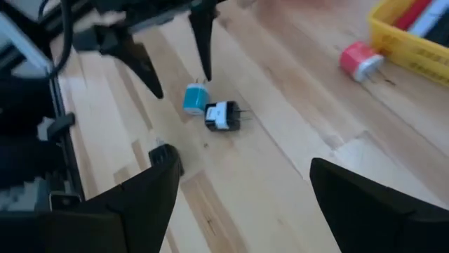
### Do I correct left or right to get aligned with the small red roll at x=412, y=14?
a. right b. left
a

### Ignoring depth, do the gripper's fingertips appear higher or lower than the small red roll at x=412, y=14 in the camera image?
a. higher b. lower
b

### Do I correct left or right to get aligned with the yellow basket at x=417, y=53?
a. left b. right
b

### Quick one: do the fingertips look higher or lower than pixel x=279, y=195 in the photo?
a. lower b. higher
b

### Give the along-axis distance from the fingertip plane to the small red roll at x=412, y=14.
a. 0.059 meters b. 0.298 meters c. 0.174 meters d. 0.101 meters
c

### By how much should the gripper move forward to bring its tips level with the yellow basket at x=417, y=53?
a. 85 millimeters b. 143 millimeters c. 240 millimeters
b

